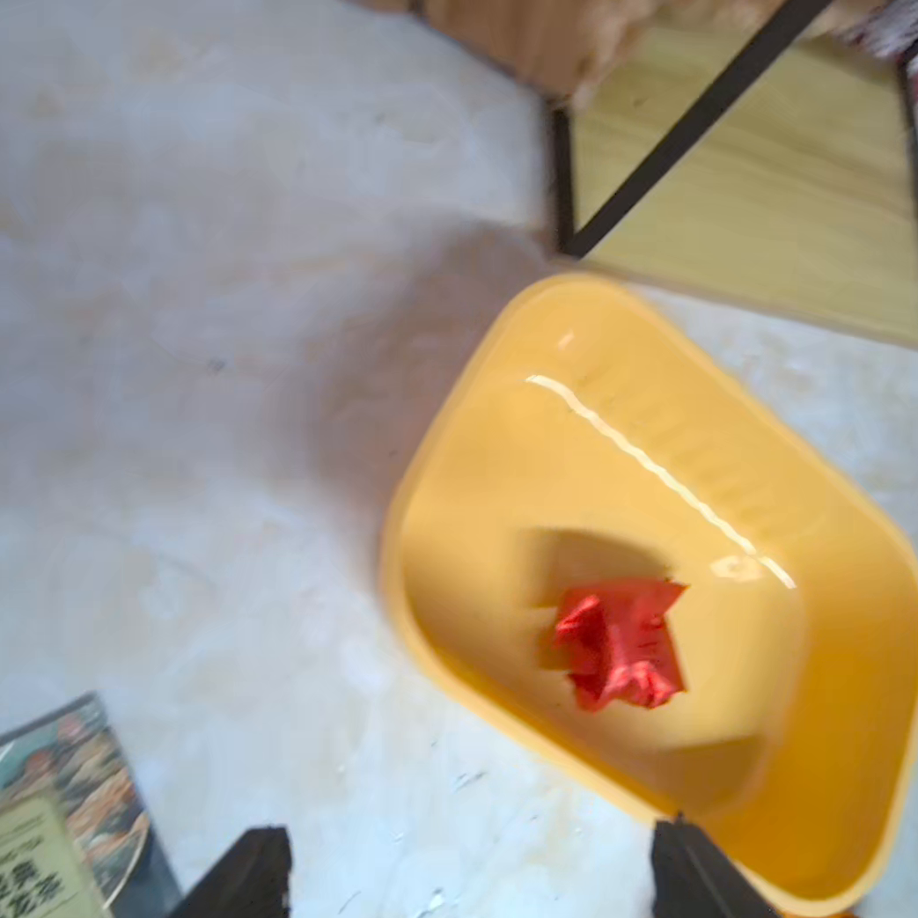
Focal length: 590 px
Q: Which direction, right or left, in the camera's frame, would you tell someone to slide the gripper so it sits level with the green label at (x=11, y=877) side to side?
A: left
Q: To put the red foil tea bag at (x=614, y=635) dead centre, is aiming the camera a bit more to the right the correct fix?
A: yes
